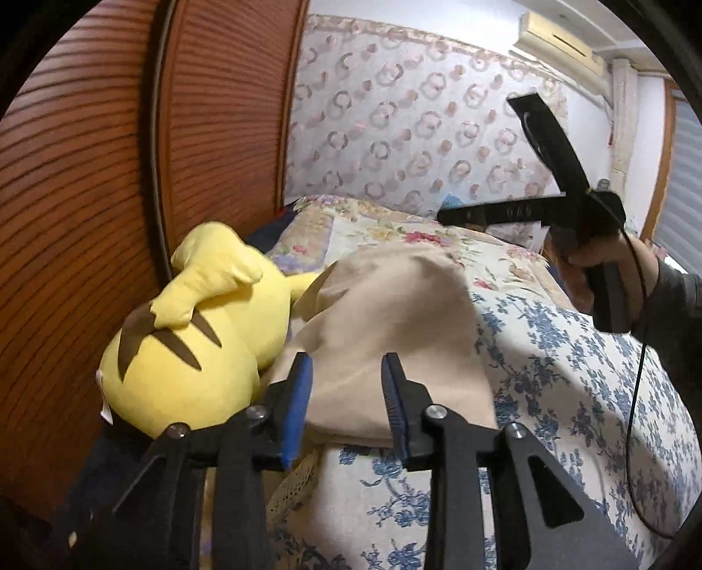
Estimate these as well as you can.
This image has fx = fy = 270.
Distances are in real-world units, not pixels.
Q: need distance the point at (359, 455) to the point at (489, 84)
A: Approximately 2.250 meters
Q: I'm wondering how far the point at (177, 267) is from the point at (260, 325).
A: Approximately 0.175 meters
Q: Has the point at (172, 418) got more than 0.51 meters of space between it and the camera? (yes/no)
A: No
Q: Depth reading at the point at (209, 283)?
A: Approximately 0.339 meters
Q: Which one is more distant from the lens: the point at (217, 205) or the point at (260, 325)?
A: The point at (217, 205)
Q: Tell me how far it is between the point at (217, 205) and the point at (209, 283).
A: Approximately 0.421 meters
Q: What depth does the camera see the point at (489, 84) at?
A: Approximately 1.328 meters
